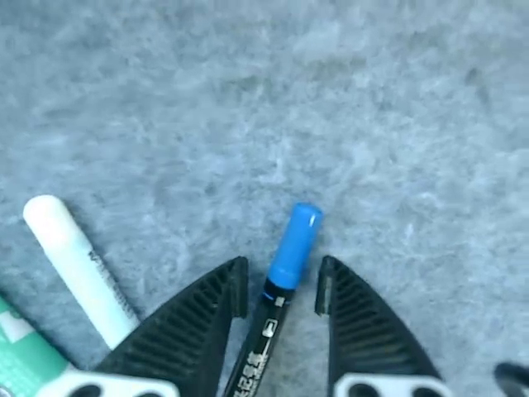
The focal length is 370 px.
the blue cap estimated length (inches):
1.1
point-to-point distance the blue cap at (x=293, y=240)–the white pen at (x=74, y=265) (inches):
2.7
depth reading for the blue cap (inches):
4.4
